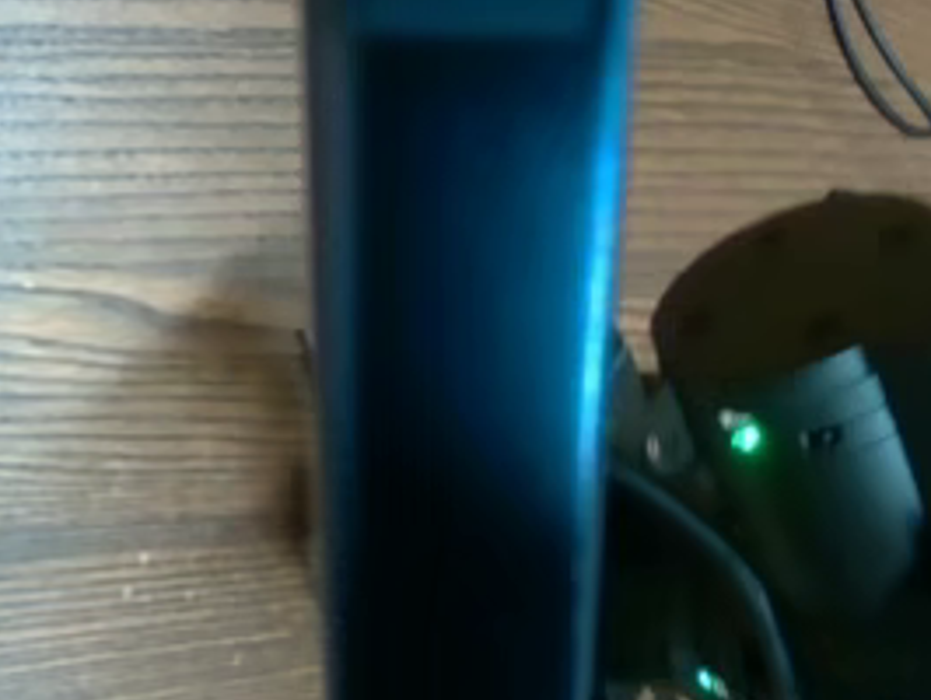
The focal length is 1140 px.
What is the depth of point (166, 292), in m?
0.340
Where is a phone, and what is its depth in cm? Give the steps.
Position in the image: (467, 337)
Edge pixels: (320, 371), (603, 371)
Apparent size = 603 - 320 = 283 px
Physical size ~ 1.2 cm
Depth = focal length * physical size / apparent size = 1140 * 1.2 / 283 = 4.8 cm
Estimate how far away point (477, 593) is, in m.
0.053
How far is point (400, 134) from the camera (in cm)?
4.6
